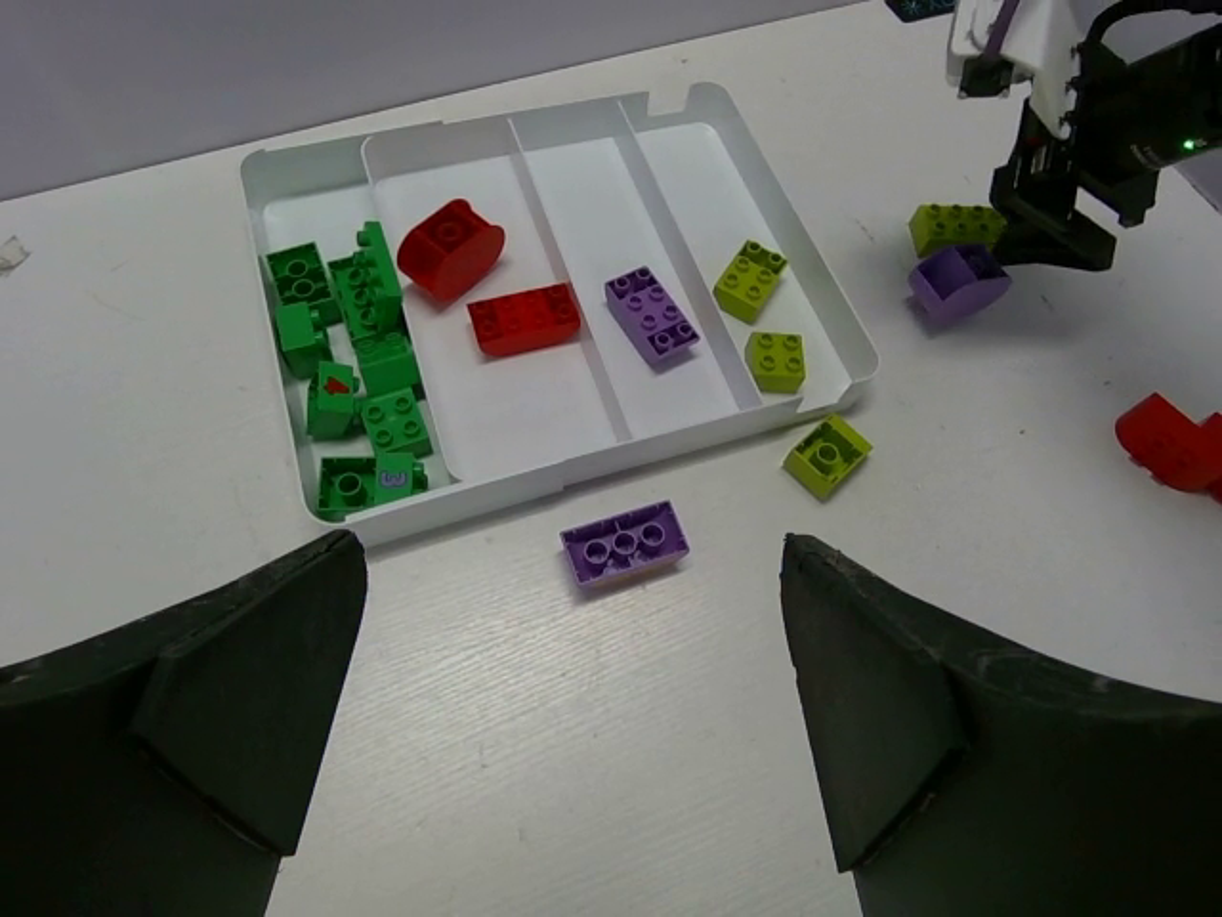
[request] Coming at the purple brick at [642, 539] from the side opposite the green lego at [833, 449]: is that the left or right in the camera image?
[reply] Left
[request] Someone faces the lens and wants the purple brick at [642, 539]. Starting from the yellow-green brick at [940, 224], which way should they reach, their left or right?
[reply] Right
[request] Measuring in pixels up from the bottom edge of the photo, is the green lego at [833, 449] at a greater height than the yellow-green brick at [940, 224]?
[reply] No
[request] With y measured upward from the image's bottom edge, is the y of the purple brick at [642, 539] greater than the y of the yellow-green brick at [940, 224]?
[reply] No
